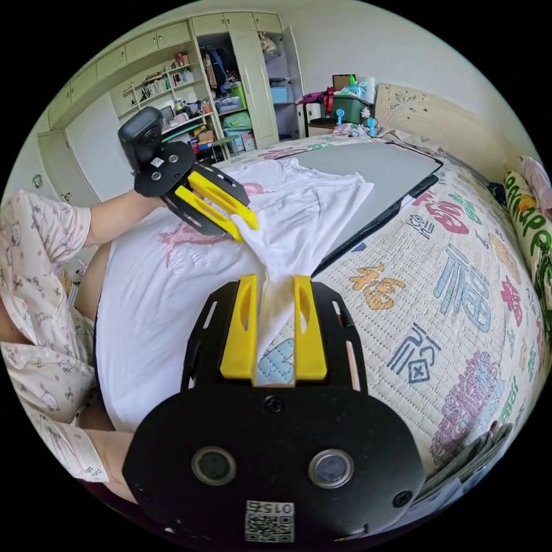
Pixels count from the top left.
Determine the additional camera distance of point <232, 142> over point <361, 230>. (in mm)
2195 millimeters.
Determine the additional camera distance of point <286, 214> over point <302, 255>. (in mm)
81 millimeters.
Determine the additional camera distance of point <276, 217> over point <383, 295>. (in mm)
128 millimeters.
